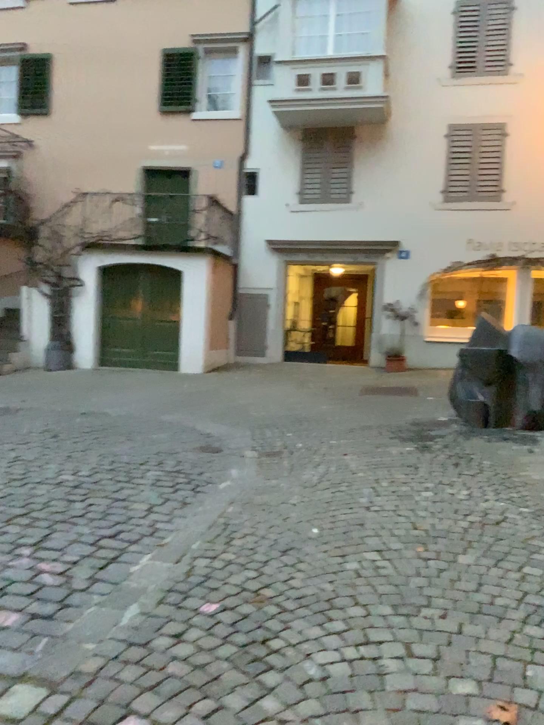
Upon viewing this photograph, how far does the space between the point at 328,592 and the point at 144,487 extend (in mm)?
1986

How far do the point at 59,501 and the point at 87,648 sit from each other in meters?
1.80

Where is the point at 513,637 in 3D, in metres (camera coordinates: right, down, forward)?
(0.97, 1.13, 2.42)

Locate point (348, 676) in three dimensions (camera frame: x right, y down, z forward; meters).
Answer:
(0.27, 1.14, 2.14)

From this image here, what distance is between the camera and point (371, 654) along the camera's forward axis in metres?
2.28

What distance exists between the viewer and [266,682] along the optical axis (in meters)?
2.10

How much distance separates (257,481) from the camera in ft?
15.3

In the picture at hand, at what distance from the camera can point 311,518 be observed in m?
3.83

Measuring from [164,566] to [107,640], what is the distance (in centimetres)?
70

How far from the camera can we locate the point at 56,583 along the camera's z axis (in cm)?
285

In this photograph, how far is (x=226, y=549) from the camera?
331 centimetres

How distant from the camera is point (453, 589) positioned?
2.84 metres

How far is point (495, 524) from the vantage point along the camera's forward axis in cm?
372

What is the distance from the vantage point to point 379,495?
14.0 feet

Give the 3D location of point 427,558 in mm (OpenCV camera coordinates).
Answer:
(830, 1076, 3201)
